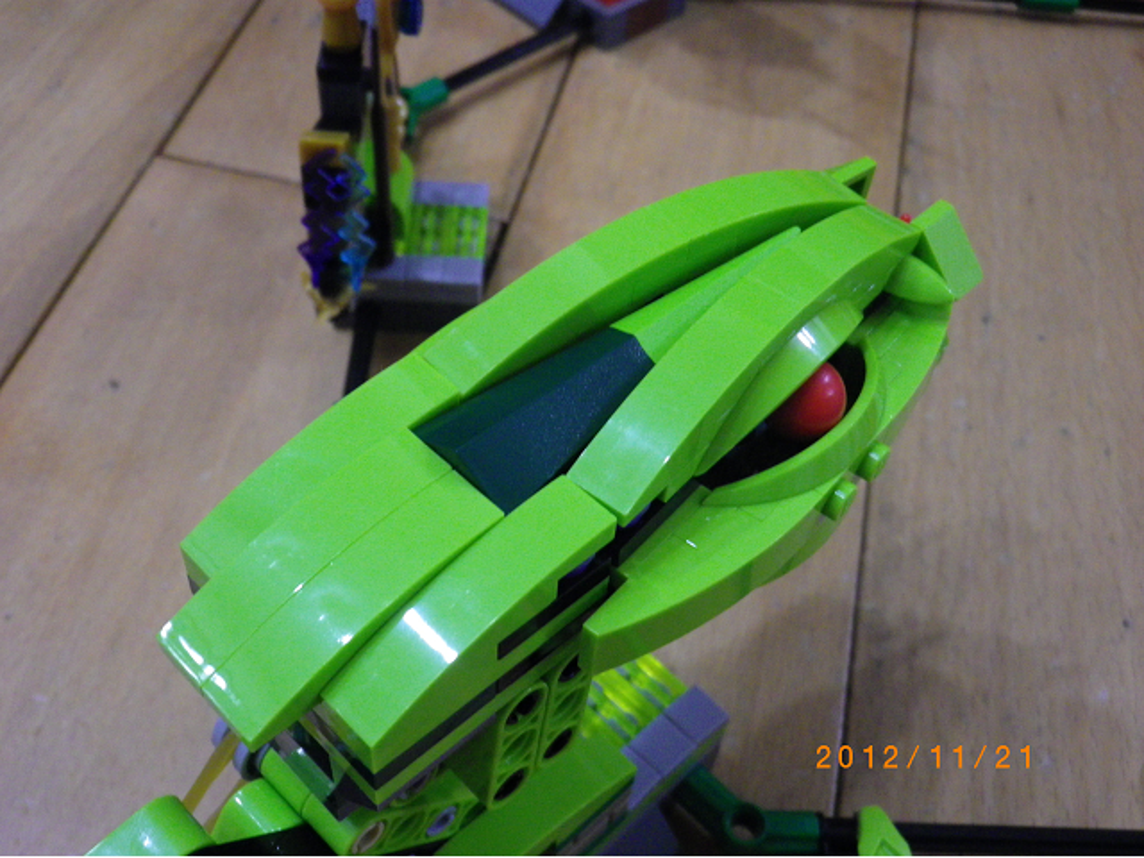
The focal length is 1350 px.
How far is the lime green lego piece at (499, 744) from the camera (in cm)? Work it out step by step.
Endpoints: (548, 687), (462, 779)
Actual span ≈ 1.6 cm
Apparent span = √((548 − 462)² + (779 − 687)²) = 126 px
Distance from the camera = focal length × actual span ÷ apparent span = 1350 × 1.6 ÷ 126 = 17.1 cm
